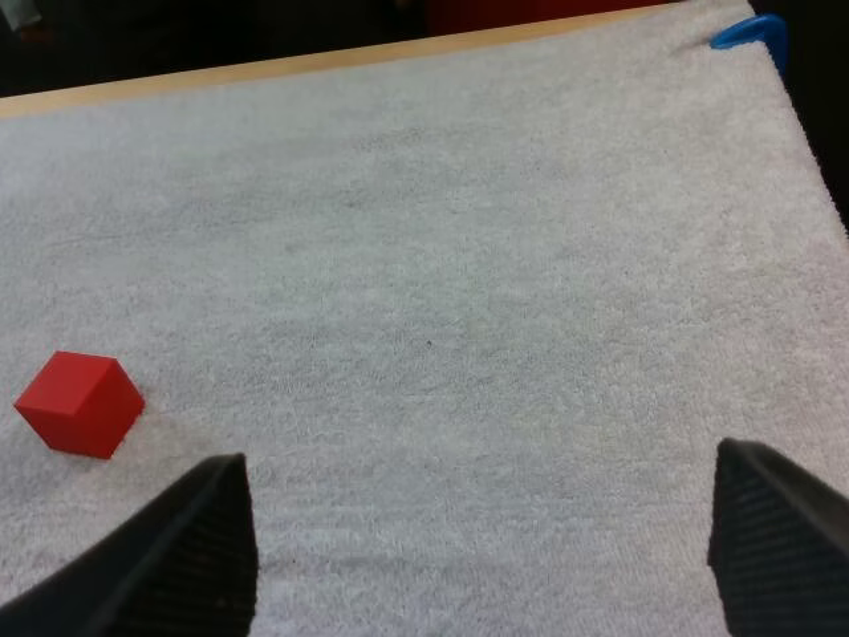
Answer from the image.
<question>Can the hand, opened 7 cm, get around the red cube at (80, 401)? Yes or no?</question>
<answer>Yes.</answer>
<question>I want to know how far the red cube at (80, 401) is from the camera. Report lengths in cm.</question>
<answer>About 42 cm.</answer>
